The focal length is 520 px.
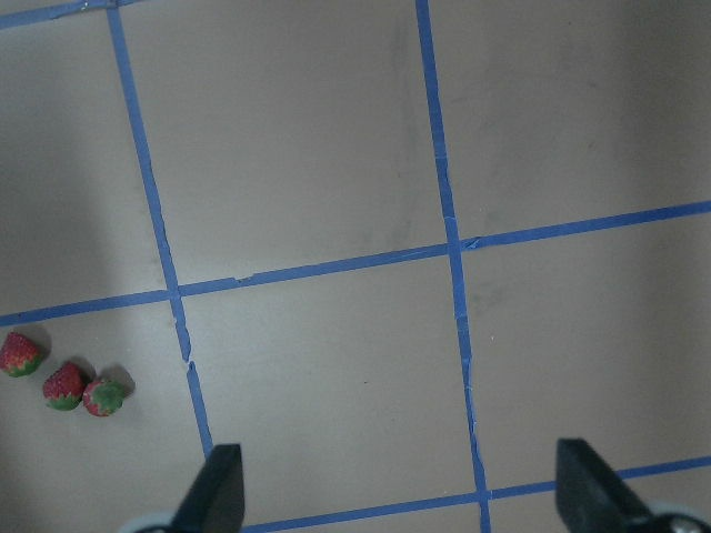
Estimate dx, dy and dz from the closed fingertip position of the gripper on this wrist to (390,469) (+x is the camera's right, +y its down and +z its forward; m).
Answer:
(0.019, 0.129, 0.319)

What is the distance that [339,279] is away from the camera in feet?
1.46

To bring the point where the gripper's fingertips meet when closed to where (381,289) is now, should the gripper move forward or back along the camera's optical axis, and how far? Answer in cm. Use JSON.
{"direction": "forward", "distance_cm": 28.7}

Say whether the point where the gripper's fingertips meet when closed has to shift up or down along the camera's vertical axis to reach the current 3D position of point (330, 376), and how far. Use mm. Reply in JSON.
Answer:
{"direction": "down", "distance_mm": 40}

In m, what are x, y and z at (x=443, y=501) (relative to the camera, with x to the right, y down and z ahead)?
(0.082, 0.220, 0.486)

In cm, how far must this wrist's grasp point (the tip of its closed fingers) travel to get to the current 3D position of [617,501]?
6.6

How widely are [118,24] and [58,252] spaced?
0.19 metres

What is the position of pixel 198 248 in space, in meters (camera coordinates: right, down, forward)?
(-0.135, -0.017, 0.439)

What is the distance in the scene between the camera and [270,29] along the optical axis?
1.336ft

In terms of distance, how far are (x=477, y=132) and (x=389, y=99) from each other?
0.253 feet

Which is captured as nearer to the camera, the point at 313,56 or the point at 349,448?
the point at 313,56

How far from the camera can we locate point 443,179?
16.96 inches

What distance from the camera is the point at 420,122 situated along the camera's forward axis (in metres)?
0.42

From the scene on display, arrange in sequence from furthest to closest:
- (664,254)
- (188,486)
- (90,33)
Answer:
(188,486), (664,254), (90,33)

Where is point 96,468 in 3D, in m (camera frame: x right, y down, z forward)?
(-0.241, 0.185, 0.475)

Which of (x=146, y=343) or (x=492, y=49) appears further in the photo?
(x=146, y=343)

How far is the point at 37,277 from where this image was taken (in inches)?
17.38

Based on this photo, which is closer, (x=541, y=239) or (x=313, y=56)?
(x=313, y=56)

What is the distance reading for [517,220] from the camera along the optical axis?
43.8 centimetres

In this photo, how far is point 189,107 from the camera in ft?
1.37

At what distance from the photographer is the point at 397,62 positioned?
1.356 ft

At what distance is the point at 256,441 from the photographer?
1.549 ft

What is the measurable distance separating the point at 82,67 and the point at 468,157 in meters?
0.32

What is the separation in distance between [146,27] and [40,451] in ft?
1.26

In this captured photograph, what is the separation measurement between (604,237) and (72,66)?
1.512 feet

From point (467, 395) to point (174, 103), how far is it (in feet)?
1.16

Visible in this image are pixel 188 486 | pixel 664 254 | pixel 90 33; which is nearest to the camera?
pixel 90 33
